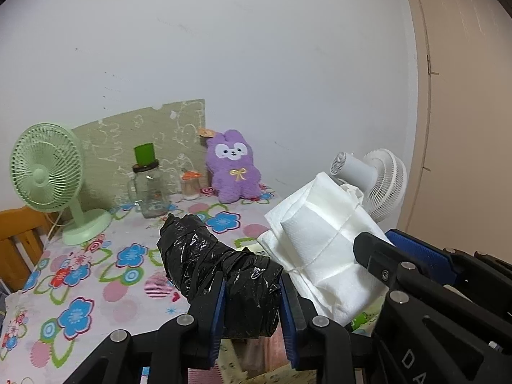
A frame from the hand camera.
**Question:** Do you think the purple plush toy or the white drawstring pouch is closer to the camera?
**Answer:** The white drawstring pouch is in front.

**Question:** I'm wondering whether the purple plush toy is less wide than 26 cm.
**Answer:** yes

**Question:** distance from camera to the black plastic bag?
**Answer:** Somewhere near 13.2 cm.

